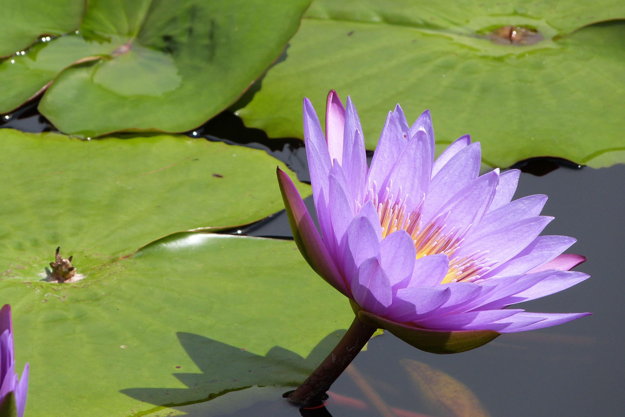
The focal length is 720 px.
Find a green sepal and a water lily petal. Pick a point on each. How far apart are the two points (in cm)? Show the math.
Green sepal: pixel (427, 334), depth ≈ 25.0 cm
Water lily petal: pixel (318, 168), depth ≈ 27.0 cm
Offset in the image plane ≈ 7.0 cm
Depth offset = 27.0 − 25.0 = 2.0 cm
Total distance = √(offset in the image plane² + depth offset²) = √(7.0² + 2.0²) = 7.3 cm
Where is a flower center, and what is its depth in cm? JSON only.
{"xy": [430, 236], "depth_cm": 29.8}
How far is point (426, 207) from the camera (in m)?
0.298
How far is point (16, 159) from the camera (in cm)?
40.8
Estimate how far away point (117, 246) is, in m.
0.362
